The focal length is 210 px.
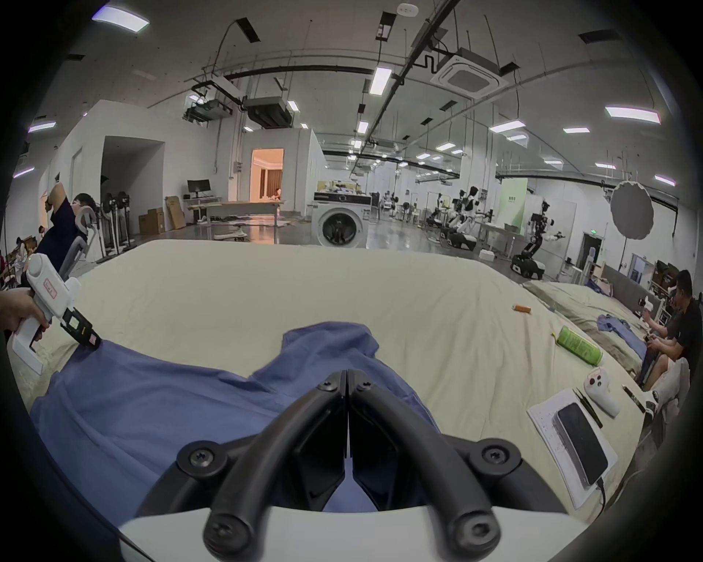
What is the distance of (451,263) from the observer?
90.7cm

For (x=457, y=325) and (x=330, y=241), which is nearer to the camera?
(x=457, y=325)

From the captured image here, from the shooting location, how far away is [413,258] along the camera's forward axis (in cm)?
89.8

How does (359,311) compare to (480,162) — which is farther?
(480,162)

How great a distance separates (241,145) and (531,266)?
842.3 centimetres

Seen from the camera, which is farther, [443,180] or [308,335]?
[443,180]

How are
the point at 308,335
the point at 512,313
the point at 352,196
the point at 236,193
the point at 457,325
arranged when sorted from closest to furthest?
the point at 308,335, the point at 457,325, the point at 512,313, the point at 352,196, the point at 236,193

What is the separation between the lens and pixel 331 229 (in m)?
2.149

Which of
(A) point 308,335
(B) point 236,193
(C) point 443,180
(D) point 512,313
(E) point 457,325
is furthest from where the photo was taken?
(C) point 443,180

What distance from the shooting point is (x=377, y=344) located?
349 mm

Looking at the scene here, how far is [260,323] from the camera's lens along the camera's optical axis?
379 mm

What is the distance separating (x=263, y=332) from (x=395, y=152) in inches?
354.34

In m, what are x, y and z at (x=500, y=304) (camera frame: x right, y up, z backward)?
(0.471, -0.074, -0.550)

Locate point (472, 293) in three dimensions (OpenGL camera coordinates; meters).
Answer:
(0.391, -0.039, -0.605)

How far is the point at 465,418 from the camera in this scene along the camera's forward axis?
221 millimetres

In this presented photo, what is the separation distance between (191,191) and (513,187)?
8.299 meters

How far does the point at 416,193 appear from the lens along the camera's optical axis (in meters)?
7.540

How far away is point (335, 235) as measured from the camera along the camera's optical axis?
218.8cm

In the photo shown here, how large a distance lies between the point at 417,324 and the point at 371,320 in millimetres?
100

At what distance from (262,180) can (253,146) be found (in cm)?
146.3

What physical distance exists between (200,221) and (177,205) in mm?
835

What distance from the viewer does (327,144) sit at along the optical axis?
7.609 m

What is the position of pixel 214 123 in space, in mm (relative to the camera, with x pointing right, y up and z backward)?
(-4284, 4935, -4282)
